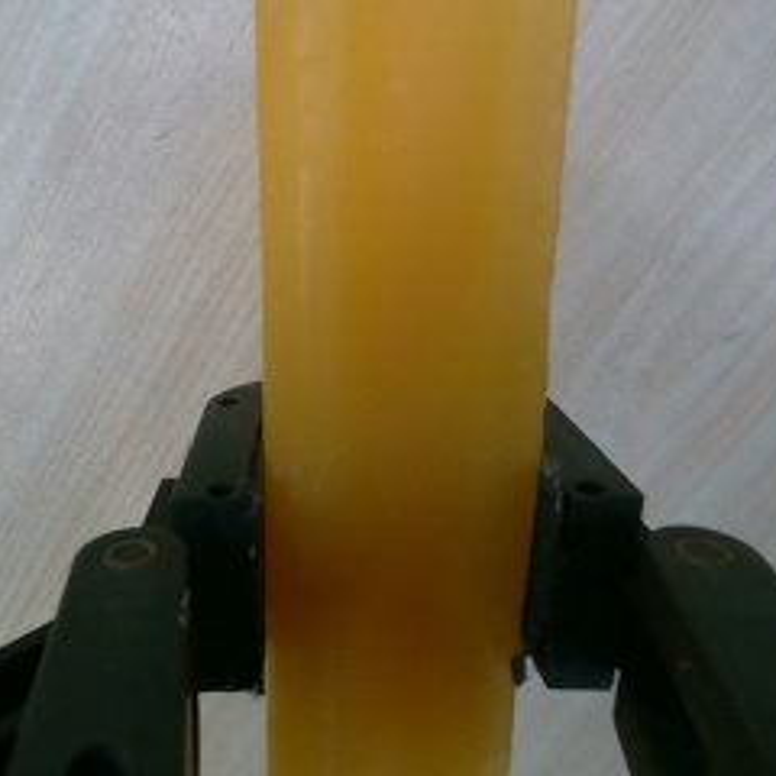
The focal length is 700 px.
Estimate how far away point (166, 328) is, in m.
0.139
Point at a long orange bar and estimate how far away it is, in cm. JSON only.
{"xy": [415, 88], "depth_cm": 6.6}
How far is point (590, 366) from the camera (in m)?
0.140
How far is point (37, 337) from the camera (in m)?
0.139
